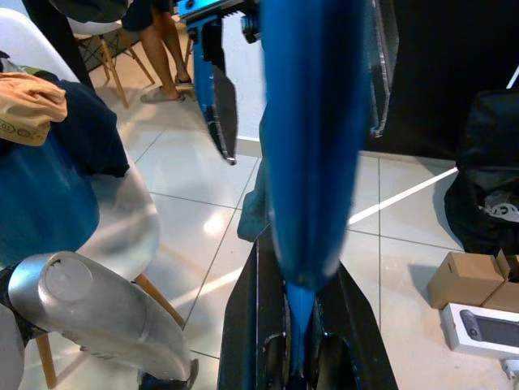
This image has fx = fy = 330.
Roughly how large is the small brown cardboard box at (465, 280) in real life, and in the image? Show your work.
Physical size: about 14.7 cm
Opposite edges: (464, 253), (467, 304)
Size in pixels = sqrt((467 - 464)^2 + (304 - 253)^2) = 51 px
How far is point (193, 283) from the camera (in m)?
1.058
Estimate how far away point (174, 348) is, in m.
0.502
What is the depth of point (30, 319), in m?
0.339
